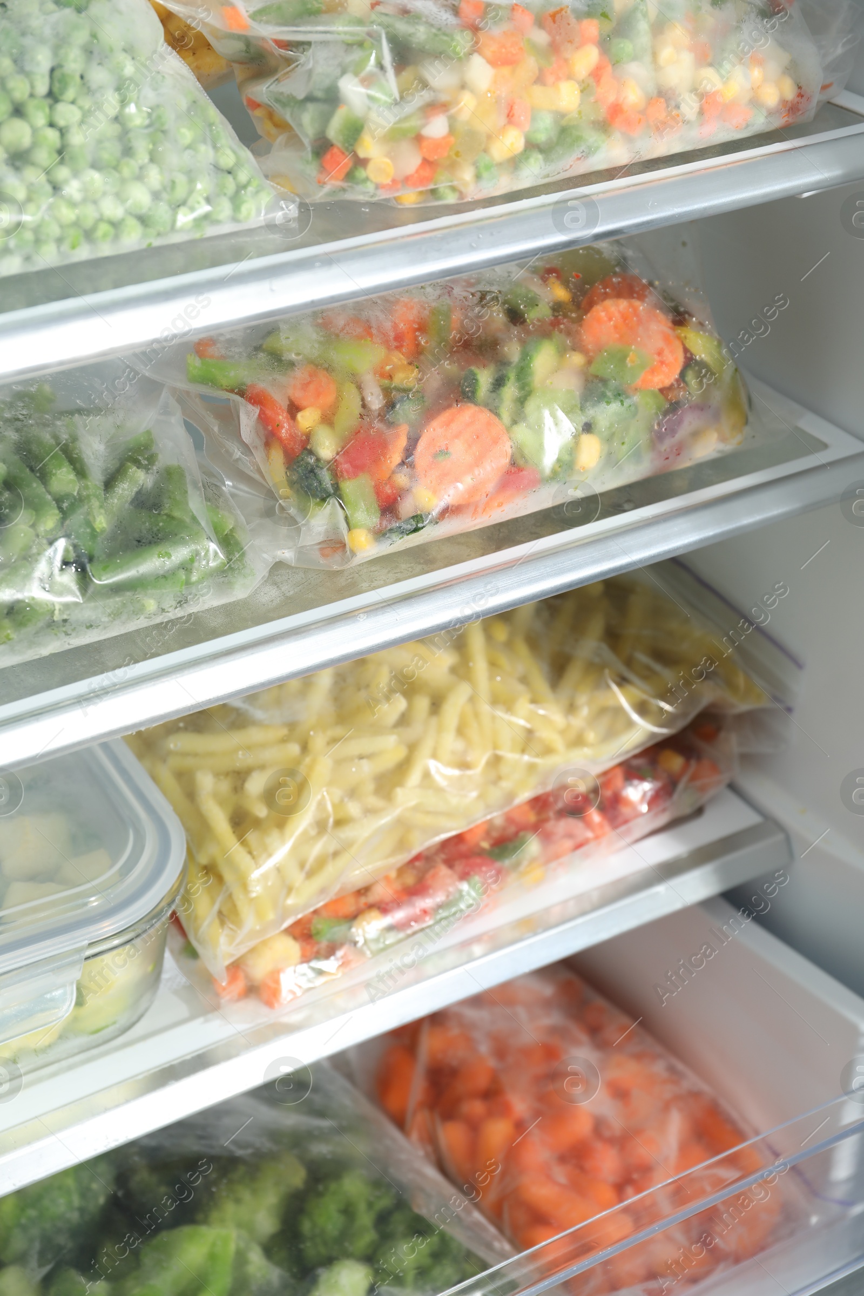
[request] Find the true width of the sliced frozen carrot located at column 635, row 333. Report lengths in centimeters.
[reply] Around 3.8 cm, I'd say.
[request] For a two-finger grasp, how wide is the green vegetable piece located at column 342, row 1216 in centimeters?
[reply] I'd put it at 4.4 cm.
[request] Along the viewing direction, how far away is the sliced frozen carrot located at column 635, row 333 in centimeters?
[reply] Its depth is about 63.4 cm.
